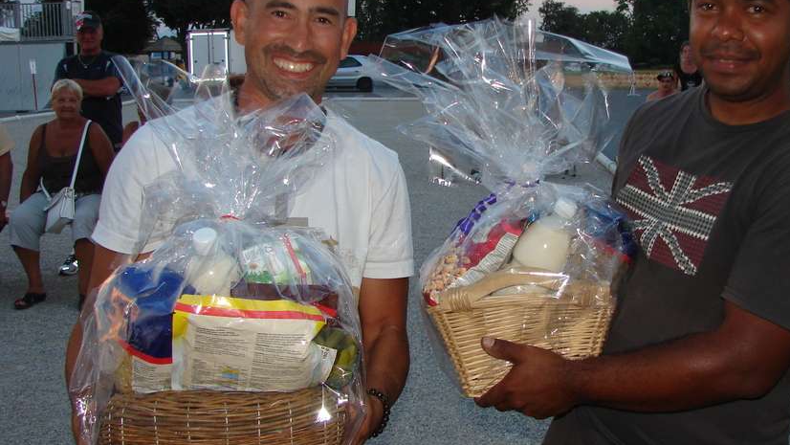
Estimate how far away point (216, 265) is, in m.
1.765
